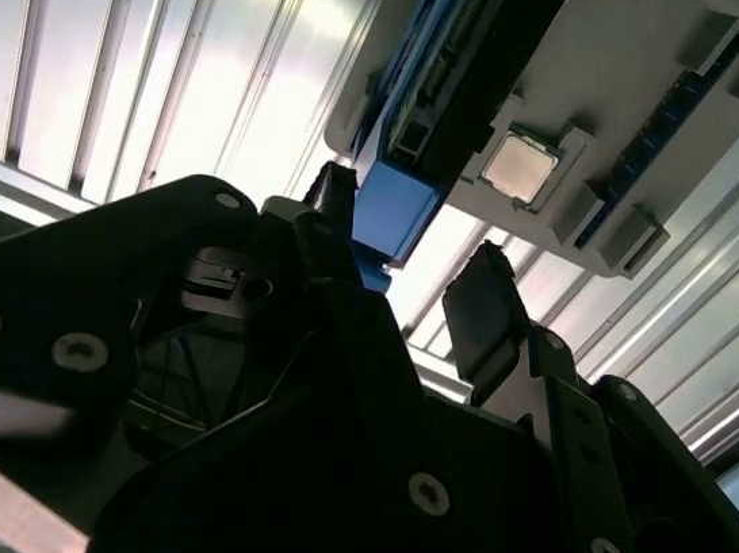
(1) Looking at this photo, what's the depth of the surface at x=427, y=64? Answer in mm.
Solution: The depth is 150 mm.
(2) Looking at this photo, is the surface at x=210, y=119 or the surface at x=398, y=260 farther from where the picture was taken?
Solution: Probably the surface at x=210, y=119.
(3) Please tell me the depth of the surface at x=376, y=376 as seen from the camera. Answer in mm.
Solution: 77 mm from the camera.
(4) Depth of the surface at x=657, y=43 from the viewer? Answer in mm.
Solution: 269 mm.
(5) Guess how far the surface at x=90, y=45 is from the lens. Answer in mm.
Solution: Depth: 293 mm.
